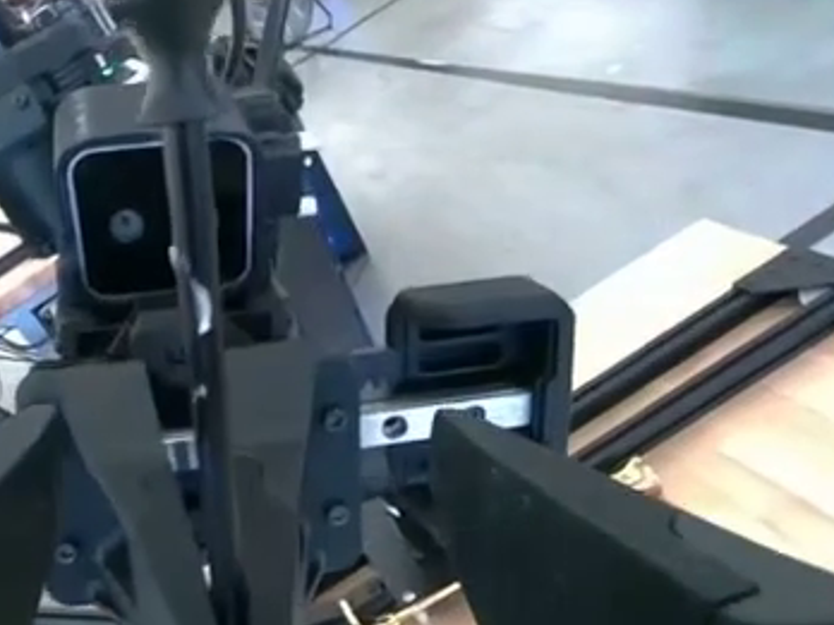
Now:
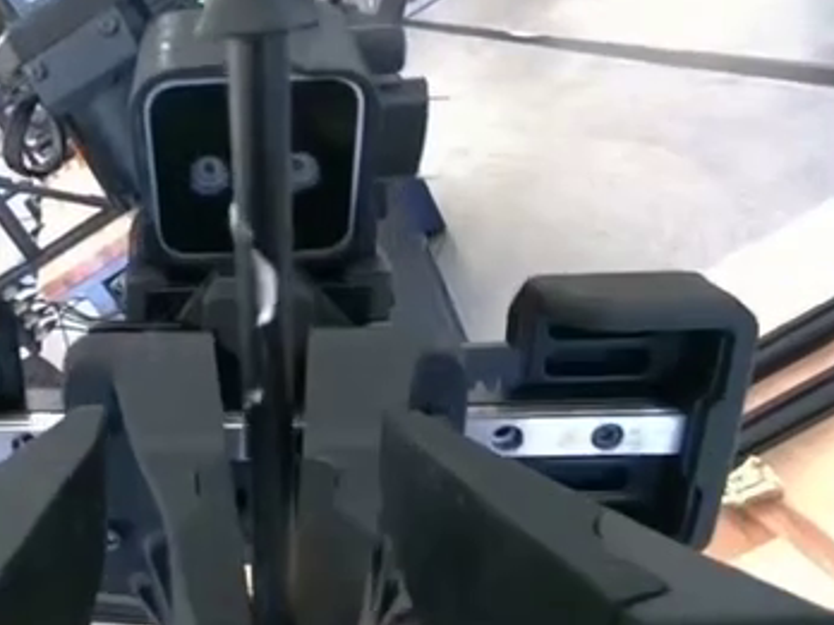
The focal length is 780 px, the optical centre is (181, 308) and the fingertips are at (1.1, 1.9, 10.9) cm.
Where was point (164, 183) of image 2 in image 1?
[87, 235]
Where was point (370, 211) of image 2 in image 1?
[264, 248]
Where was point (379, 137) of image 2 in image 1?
[266, 184]
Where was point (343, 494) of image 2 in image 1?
[268, 480]
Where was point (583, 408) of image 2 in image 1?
[452, 396]
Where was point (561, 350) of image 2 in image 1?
[430, 349]
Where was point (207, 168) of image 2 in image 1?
[123, 220]
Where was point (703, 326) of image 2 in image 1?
[533, 318]
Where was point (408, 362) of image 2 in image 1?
[309, 370]
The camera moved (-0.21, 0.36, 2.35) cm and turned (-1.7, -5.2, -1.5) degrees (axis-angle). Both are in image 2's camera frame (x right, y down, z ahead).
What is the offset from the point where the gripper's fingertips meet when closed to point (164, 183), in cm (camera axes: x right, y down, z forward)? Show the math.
Same point in image 1: (87, 235)
Lens distortion: small
Without the rotation = (87, 235) rotated by (1.7, 5.2, 1.5) degrees = (160, 211)
Disparity in y = 211 - 183 = 28 px
Pixels from centre = 211 - 308 = -97 px
Depth = (focal length * move down - pixels from centre * move ahead) / disparity = (780 * 0.36 - (-97) * 2.35) / 28 = (280.8 - (-227.95)) / 28 = 508.75 / 28 = 18.2 cm
Right of the camera = (x - centre x) * depth / focal length = (164 - 181) * 18.2 / 780 = -0.4 cm
Down from the camera = (y - centre y) * depth / focal length = (183 - 308) * 18.2 / 780 = -2.9 cm
From the fingertips = (right, down, depth) - fingertips = (-0.4, -2.9, 18.2) - (1.1, 1.9, 10.9) = (-1.5, -4.8, 7.3) cm
Between the fingers? no
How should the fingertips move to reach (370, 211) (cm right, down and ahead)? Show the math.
Same point in image 1: (264, 248)
Lens distortion: small
Without the rotation = (264, 248) rotated by (1.7, 5.2, 1.5) degrees = (339, 227)
Disparity in x = 339 - 370 = -31 px
Pixels from centre = 339 - 181 = 158 px
Depth = (focal length * move right - pixels from centre * move ahead) / disparity = (780 * (-0.21) - 158 * 2.35) / (-31) = (-163.8 - 371.3) / (-31) = -535.1 / (-31) = 17.3 cm
Right of the camera = (x - centre x) * depth / focal length = (370 - 181) * 17.3 / 780 = 4.2 cm
Down from the camera = (y - centre y) * depth / focal length = (211 - 308) * 17.3 / 780 = -2.2 cm
From the fingertips = (right, down, depth) - fingertips = (4.2, -2.2, 17.3) - (1.1, 1.9, 10.9) = (3.1, -4.1, 6.4) cm
Between the fingers? no
